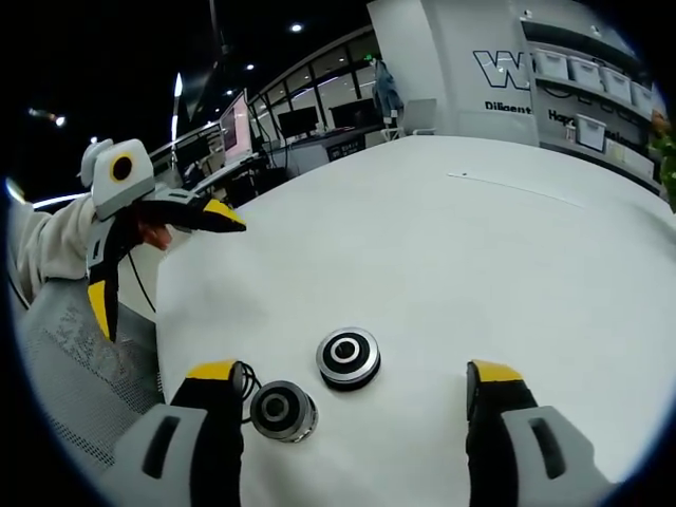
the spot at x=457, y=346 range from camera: 0.134 m
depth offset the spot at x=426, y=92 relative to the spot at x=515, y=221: 1.494 m
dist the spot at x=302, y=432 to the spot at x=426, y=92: 2.582 m
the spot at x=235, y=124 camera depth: 0.638 m
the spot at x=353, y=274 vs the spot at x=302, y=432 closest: the spot at x=302, y=432
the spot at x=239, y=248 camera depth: 0.345 m
